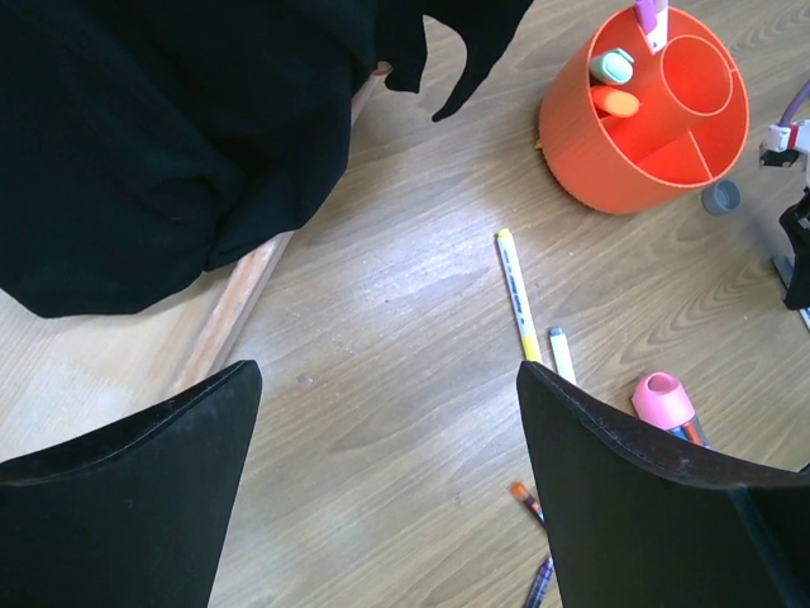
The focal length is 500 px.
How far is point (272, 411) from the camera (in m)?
0.361
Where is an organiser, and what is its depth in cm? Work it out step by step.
Pixel: (623, 165)
Opposite edges: (579, 51), (710, 182)
Span in the image = √((710 − 579)² + (182 − 51)²) = 185 px
Physical span ≈ 14.1 cm
Distance = focal length × physical span ÷ span in the image = 500 × 14.1 ÷ 185 = 38.1 cm
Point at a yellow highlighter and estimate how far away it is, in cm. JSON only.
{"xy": [504, 237], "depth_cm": 41.9}
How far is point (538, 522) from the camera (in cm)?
40.2
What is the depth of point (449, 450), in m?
0.391
